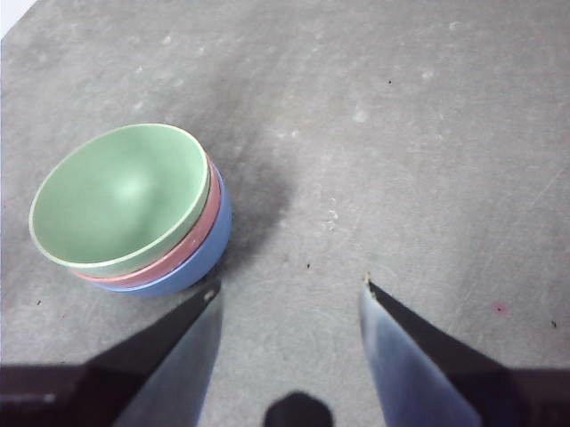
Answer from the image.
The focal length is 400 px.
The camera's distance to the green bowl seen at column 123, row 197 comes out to 408 mm.
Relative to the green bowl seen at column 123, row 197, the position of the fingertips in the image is lower.
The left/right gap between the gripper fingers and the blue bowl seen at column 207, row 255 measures 72 mm left.
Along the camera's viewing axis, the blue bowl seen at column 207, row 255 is 340 mm out.
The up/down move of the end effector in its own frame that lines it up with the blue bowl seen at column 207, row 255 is 85 mm down.
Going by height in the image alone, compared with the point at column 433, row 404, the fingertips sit higher.
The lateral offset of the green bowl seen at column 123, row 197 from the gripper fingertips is 170 mm left.
